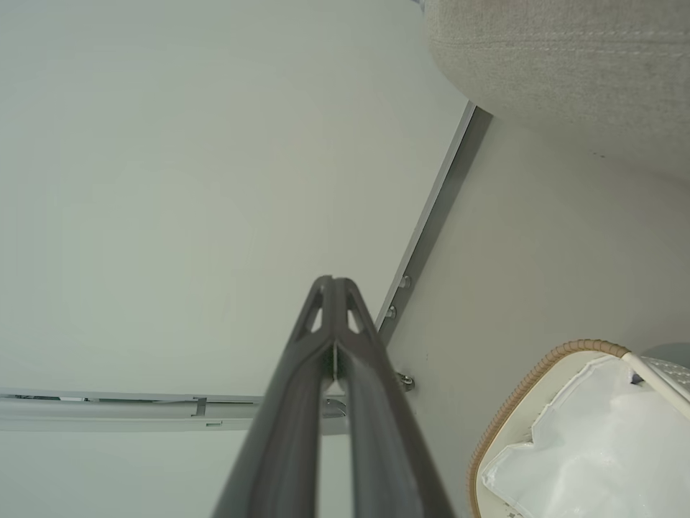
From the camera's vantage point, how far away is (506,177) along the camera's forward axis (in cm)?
63.9

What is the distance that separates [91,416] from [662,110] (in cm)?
99.5

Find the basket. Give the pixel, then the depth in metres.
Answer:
(523, 388), 0.378 metres

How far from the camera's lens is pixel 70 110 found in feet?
1.660

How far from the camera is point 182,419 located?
77.5cm

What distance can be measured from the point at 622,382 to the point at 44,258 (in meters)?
0.863

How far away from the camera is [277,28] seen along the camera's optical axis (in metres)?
0.526

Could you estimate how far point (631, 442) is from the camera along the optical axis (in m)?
0.361

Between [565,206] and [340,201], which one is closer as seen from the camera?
[565,206]

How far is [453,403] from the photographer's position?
67.3cm

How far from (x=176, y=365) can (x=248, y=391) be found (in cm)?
19.7

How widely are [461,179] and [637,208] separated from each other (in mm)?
358

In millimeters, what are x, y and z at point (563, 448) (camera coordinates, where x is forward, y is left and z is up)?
(398, -242, -210)

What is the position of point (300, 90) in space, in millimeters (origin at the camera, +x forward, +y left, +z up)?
(576, 74, 280)

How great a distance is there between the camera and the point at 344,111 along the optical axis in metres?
0.608

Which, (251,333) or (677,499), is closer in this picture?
(677,499)

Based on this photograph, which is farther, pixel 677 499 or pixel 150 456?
pixel 150 456

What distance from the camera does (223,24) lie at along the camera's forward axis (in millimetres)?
508
